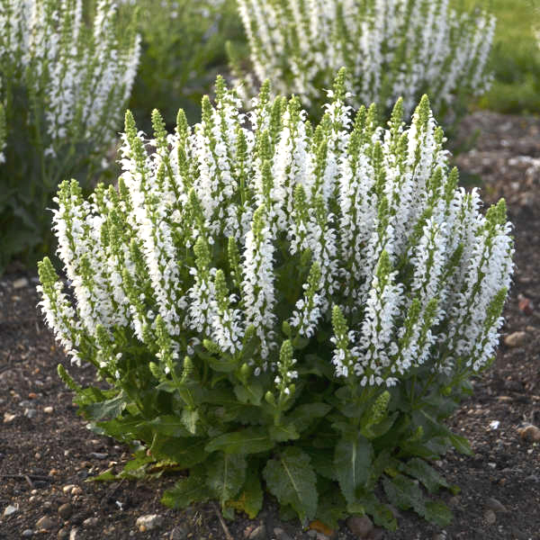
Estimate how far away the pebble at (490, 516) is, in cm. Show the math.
Endpoints: (489, 508), (489, 524)
Real size ≈ 6.8 cm
Size in pixels = 524 - 508 = 16 px
Focal length ≈ 810 px
Distance = focal length × real size / size in pixels = 810 × 6.8 / 16 = 344.2 cm
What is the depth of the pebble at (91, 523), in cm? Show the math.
Endpoints: (83, 522), (98, 521)
Real size ≈ 5.9 cm
Size in pixels = √((98 - 83)² + (522 - 521)²) = 15 px
Distance = focal length × real size / size in pixels = 810 × 5.9 / 15 = 318.6 cm
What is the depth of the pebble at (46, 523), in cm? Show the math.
Endpoints: (36, 523), (55, 523)
Real size ≈ 7.8 cm
Size in pixels = 55 - 36 = 19 px
Distance = focal length × real size / size in pixels = 810 × 7.8 / 19 = 332.5 cm
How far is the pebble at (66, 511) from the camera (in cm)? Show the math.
Endpoints: (66, 502), (66, 519)
Real size ≈ 6.9 cm
Size in pixels = 519 - 502 = 17 px
Distance = focal length × real size / size in pixels = 810 × 6.9 / 17 = 328.8 cm
